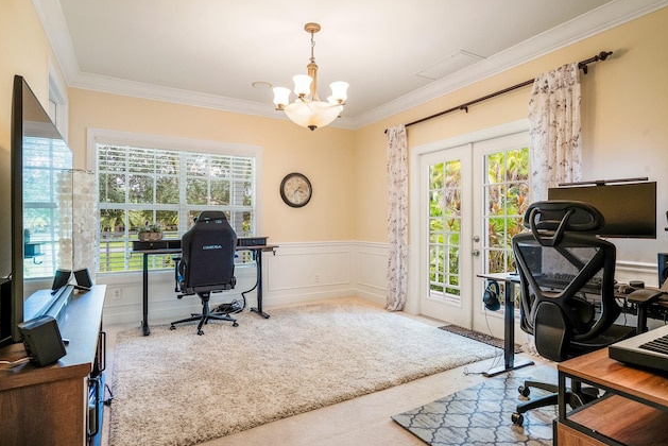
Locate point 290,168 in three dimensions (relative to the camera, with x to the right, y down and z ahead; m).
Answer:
(-0.62, -0.77, 5.22)

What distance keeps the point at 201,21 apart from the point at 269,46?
61 cm

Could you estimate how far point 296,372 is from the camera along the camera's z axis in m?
2.83

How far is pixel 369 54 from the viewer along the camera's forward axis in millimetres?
3490

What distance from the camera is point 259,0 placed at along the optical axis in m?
2.62

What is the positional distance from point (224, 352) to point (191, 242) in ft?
3.69

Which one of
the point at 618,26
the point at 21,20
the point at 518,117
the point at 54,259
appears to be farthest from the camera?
the point at 518,117

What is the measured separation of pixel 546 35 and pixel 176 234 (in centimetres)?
430

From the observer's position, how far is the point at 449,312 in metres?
4.23

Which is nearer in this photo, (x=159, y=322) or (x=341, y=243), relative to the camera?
(x=159, y=322)

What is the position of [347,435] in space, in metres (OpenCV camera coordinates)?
(0.08, 1.17, 2.03)

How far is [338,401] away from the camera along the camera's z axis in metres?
2.39

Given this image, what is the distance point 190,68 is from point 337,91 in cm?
180

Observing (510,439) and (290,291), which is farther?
(290,291)

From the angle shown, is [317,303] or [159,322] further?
[317,303]

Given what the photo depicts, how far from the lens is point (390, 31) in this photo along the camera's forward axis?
120 inches

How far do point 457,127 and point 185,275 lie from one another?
3279 millimetres

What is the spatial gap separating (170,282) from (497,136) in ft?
13.0

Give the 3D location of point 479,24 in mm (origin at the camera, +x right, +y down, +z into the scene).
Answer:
(1165, -1587, 2968)

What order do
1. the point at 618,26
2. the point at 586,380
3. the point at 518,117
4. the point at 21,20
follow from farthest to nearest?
the point at 518,117, the point at 618,26, the point at 21,20, the point at 586,380

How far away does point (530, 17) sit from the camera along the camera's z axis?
9.42 feet

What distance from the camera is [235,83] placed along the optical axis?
4.17 m

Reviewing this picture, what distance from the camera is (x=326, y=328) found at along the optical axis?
3966 millimetres
